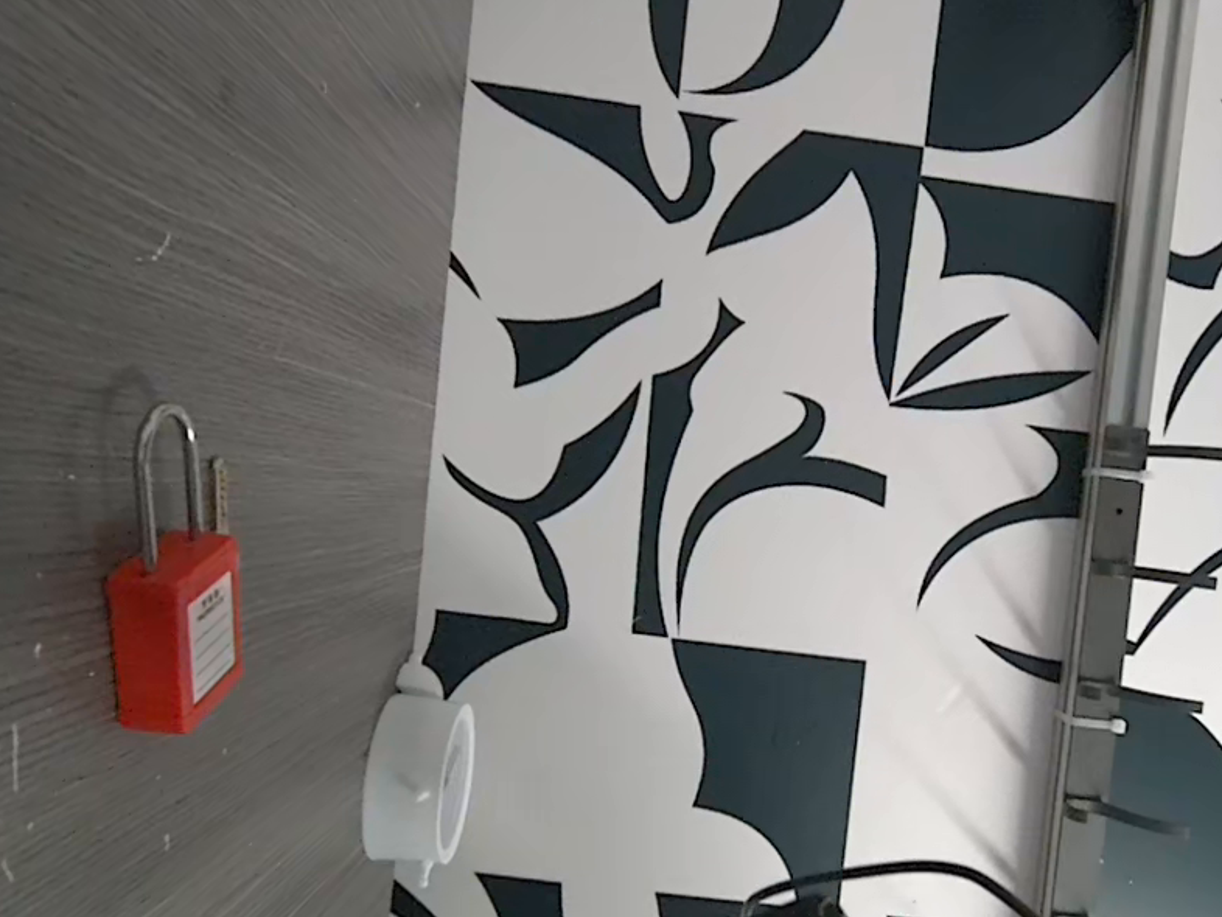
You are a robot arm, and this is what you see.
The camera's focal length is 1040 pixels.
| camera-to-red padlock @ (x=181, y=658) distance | 296 millimeters |
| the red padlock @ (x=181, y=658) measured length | 93 millimeters |
